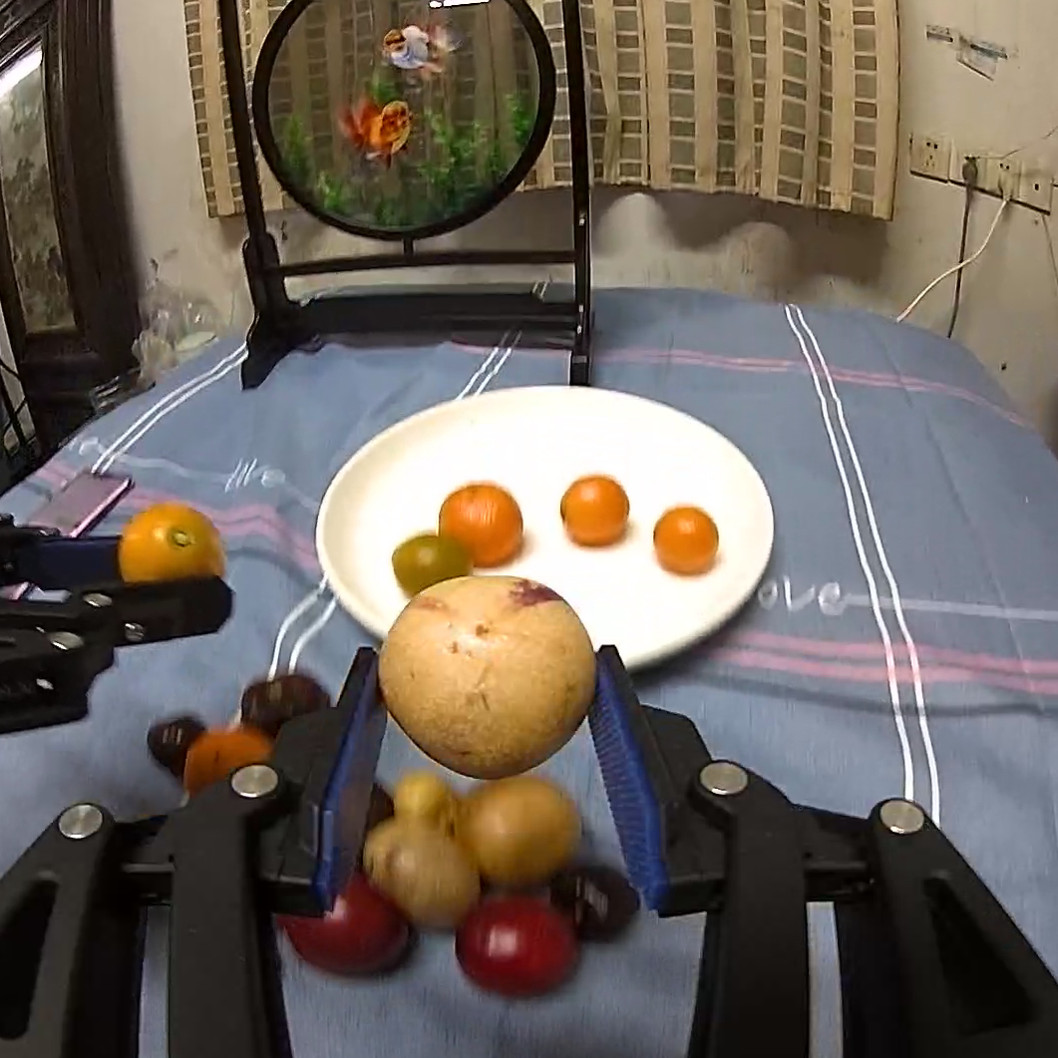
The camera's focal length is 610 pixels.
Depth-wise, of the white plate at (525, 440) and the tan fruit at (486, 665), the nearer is the tan fruit.
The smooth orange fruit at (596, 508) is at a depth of 13 in.
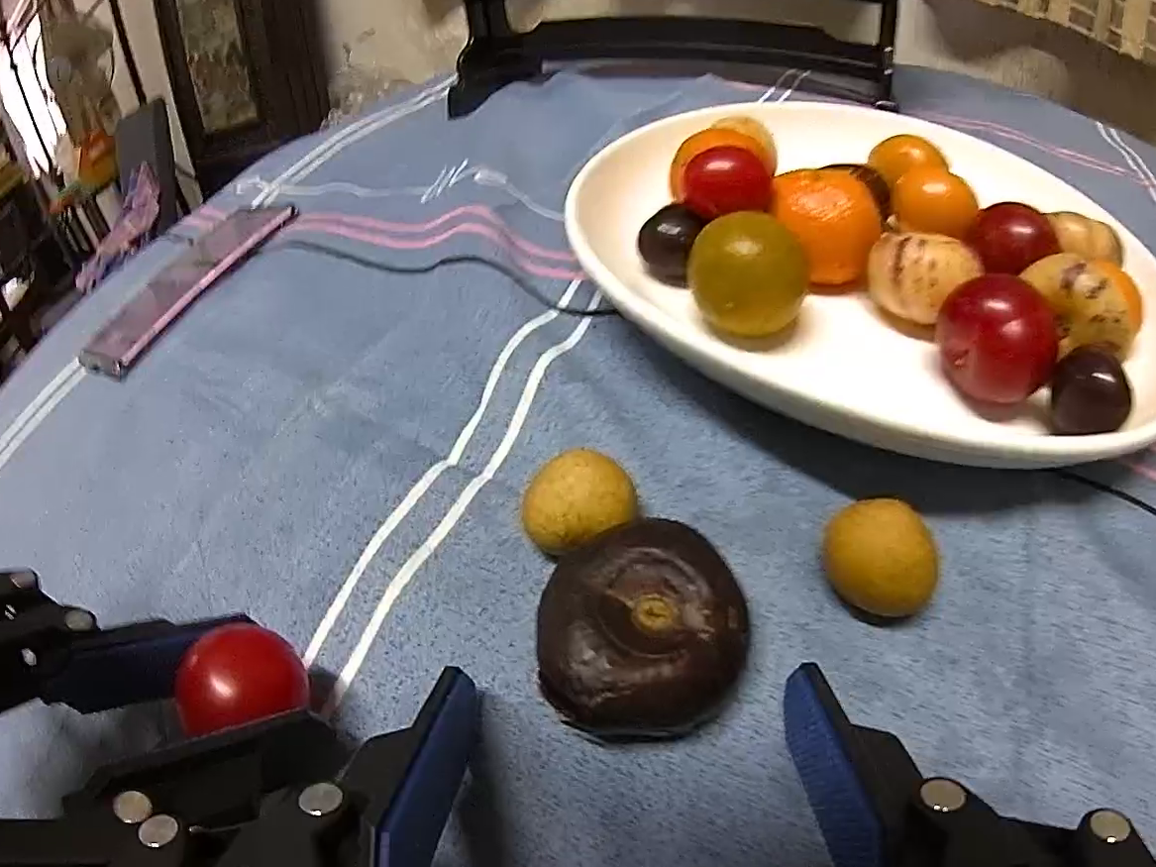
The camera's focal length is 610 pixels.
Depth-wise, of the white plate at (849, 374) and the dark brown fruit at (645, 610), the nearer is the dark brown fruit.
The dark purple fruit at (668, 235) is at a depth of 7 in.
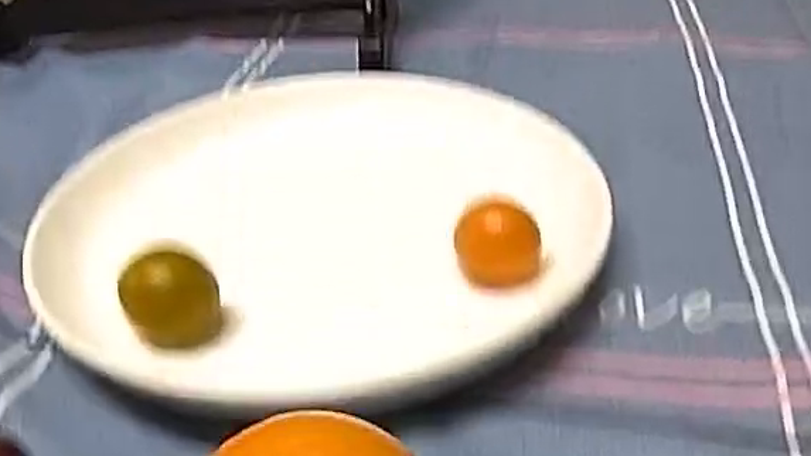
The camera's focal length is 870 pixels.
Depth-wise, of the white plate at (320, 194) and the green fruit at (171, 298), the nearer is the green fruit.
